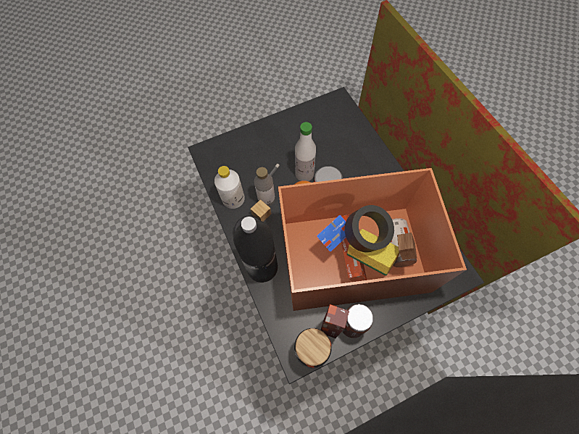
the spot at column 314, row 246 distance from the jar at column 358, row 321 (meters): 0.27
the bottle at column 229, row 188 z distance from camera (meters): 0.98
depth at the jar at column 358, row 321 (meters): 0.82
